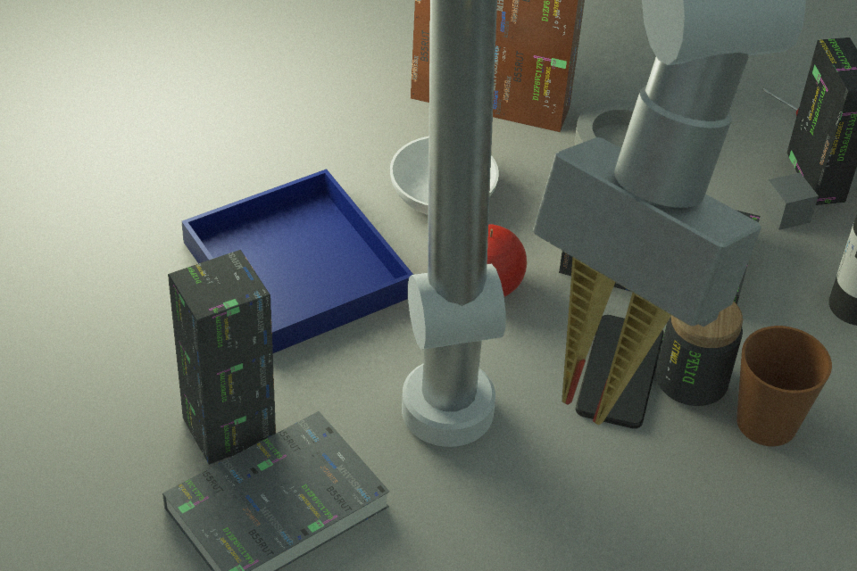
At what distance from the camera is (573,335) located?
111.7cm

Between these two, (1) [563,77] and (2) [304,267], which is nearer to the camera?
(2) [304,267]

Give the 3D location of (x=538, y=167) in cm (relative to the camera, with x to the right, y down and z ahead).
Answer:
(13.2, -14.2, 189.2)

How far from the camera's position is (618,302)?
174.1 cm

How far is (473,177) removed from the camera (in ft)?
4.55

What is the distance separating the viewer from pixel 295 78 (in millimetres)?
1989

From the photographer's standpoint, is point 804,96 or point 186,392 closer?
point 186,392

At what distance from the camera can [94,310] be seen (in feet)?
5.57

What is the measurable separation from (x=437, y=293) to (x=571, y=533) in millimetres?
270

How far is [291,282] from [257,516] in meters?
0.33

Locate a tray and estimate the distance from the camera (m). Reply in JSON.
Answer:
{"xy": [305, 255], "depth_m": 1.766}

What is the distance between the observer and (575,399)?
1640 mm

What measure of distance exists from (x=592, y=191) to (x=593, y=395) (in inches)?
24.33

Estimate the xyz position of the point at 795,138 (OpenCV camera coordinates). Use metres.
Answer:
(0.441, -0.176, 1.898)

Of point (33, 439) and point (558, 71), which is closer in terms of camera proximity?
point (33, 439)

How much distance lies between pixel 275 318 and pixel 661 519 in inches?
18.23

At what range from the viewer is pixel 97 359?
64.93 inches

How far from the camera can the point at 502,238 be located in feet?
5.56
